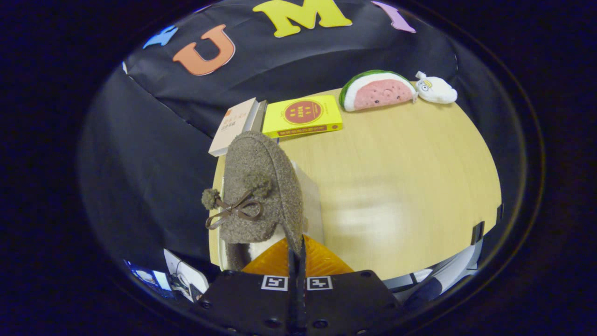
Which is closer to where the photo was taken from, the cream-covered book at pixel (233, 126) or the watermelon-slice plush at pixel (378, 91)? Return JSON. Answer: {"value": "watermelon-slice plush"}
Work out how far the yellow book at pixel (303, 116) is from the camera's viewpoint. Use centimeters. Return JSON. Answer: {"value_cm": 47.3}
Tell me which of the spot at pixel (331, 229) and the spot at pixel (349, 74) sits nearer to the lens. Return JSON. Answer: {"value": "spot at pixel (331, 229)"}
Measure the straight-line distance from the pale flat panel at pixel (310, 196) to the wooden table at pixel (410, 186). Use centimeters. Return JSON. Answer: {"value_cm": 27.0}
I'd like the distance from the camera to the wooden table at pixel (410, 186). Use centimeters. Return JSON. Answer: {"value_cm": 32.1}
